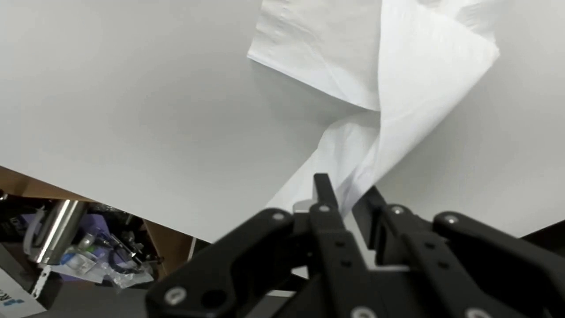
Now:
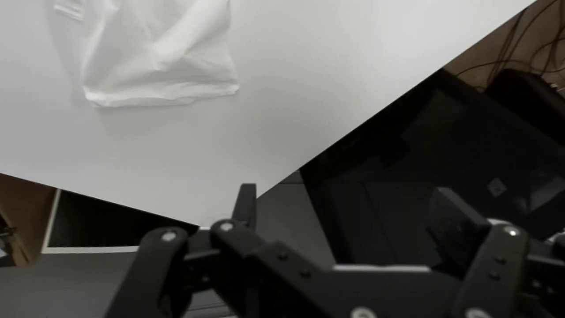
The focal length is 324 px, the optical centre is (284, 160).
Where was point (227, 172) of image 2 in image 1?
hidden
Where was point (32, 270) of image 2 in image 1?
hidden
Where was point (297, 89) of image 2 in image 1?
[538, 144]
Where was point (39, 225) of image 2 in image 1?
[181, 254]
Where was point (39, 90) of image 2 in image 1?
[212, 146]
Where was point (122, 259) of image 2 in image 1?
hidden
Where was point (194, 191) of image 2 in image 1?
hidden
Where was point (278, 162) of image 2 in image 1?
hidden
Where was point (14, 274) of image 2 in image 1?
hidden
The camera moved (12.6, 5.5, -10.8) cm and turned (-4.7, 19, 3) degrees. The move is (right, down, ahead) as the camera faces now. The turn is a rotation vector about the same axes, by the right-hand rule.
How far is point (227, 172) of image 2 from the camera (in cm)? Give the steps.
In image 1: hidden, so can't triangulate
Depth by eye: about 66.2 cm
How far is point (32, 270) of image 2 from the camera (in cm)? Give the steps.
In image 1: hidden, so can't triangulate
Depth by eye: about 108.3 cm
